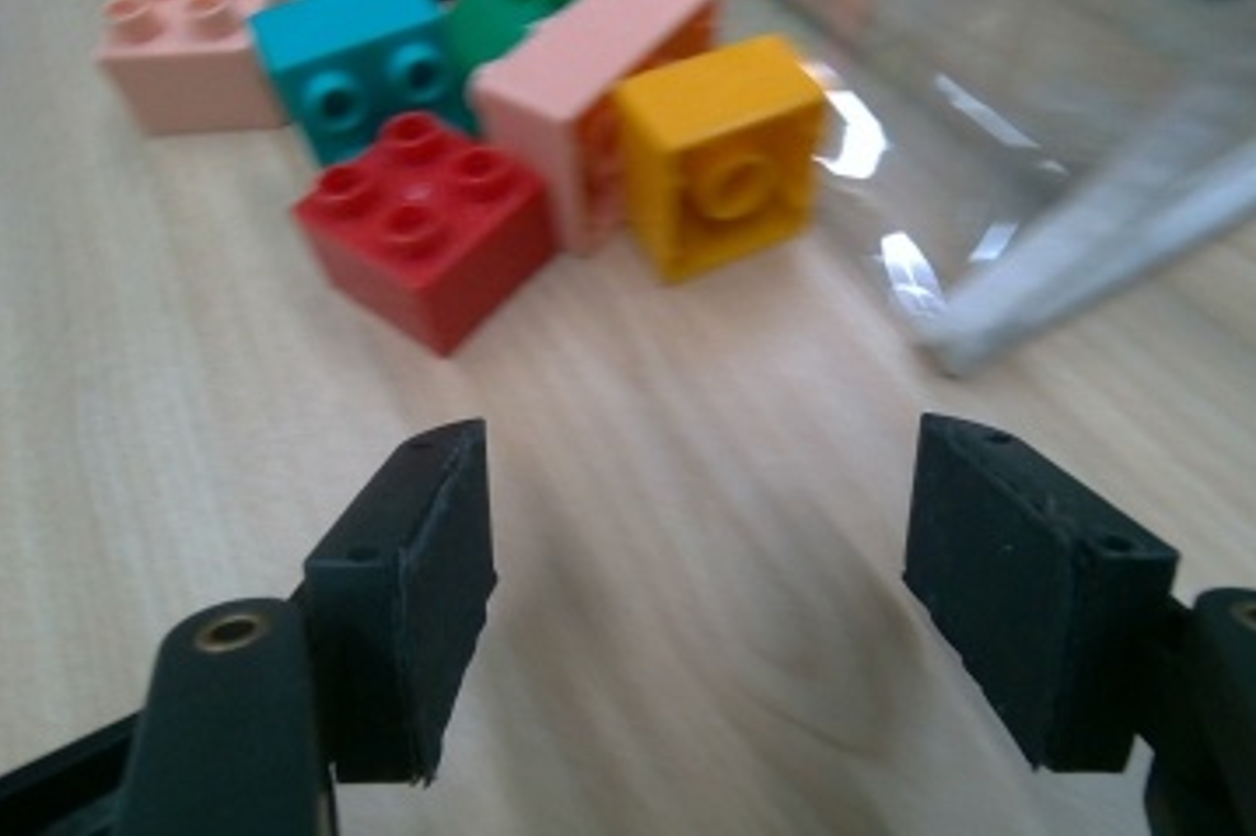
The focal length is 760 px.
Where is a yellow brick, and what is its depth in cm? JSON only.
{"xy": [718, 110], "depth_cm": 12.0}
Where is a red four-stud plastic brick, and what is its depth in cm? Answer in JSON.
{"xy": [421, 215], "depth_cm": 12.4}
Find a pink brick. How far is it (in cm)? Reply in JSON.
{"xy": [540, 92], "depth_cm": 12.4}
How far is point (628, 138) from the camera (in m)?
0.128
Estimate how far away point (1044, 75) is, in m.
0.173
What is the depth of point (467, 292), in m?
0.130
